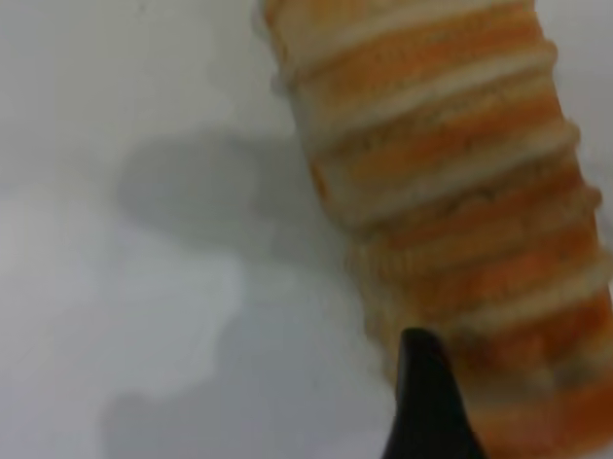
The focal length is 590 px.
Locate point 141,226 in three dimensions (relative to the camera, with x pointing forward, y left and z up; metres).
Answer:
(0.146, 0.040, 0.001)

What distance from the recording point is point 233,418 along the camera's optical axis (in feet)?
0.481

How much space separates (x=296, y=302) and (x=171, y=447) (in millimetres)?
46

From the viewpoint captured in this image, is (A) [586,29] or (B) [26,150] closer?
(B) [26,150]

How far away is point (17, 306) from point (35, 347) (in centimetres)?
1.1

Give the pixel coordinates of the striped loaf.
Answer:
(450,191)

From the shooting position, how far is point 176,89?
149 mm

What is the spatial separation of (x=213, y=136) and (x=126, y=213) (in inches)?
1.12

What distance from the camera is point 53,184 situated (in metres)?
0.144

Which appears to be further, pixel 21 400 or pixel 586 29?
pixel 586 29

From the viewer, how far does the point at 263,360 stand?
0.148 meters

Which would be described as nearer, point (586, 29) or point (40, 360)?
point (40, 360)

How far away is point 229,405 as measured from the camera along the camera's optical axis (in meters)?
0.147

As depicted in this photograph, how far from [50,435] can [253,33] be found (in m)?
0.109

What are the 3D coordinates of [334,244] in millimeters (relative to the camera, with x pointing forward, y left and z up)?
(154, -7, -4)

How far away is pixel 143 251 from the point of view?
0.480ft

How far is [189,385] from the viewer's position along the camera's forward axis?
0.478 feet

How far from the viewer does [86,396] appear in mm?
143
